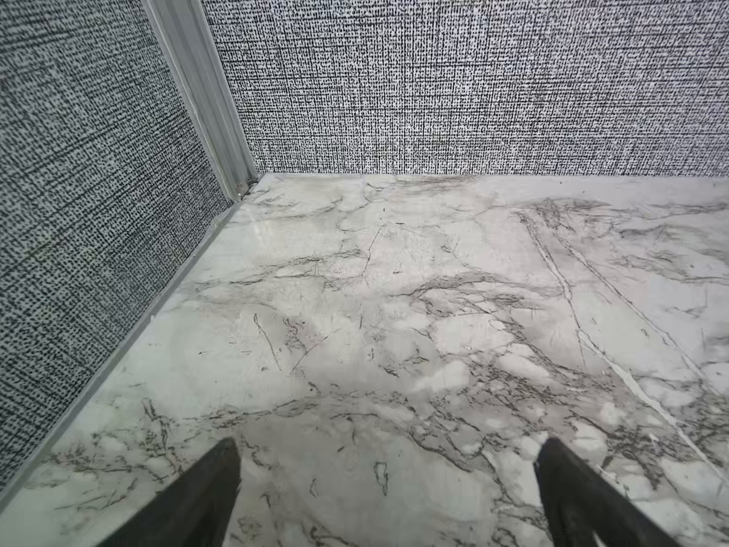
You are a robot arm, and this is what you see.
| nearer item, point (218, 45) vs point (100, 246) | point (100, 246) |
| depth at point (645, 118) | 36.0 centimeters |
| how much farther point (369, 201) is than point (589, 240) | 8.6 centimeters |
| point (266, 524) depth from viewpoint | 16.2 centimeters |
